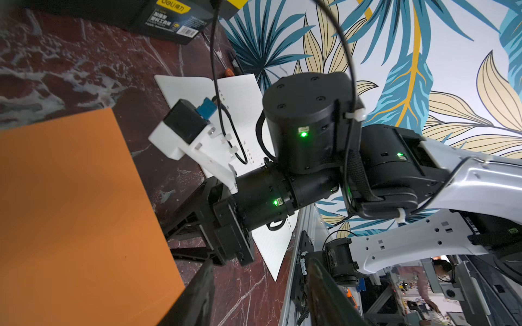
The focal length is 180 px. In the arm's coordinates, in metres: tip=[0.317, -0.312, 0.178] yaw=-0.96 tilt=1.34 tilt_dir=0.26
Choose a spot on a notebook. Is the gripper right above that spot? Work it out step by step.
Notebook: pixel (240, 93)
Going straight down, the gripper lands at: (143, 284)
Offset right in the image ≈ 0.096 m
Offset up in the image ≈ 0.399 m
Image right, in the arm's axes = (cos(yaw), sin(yaw)) = (cos(-0.96), sin(-0.96)) = (0.574, -0.819)
Image up, in the arm's axes = (-sin(yaw), cos(yaw)) = (0.819, 0.574)
Move = offset right × image right + offset up × image up = 0.096 × (0.574, -0.819) + 0.399 × (0.819, 0.574) = (0.382, 0.150) m
Goal = tip + move = (0.317, -0.312) + (0.382, 0.150) = (0.699, -0.162) m
Distance to move = √(0.382² + 0.150²) = 0.410 m
Lined up (within 0.02 m)? 0.410 ≥ 0.02, so no
